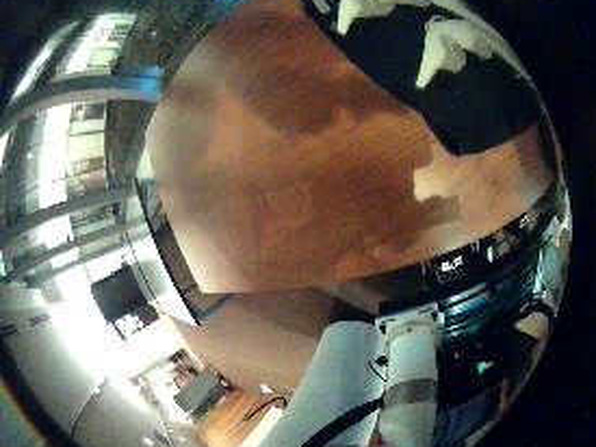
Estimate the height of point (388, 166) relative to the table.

0.000 m

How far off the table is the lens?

0.212 m

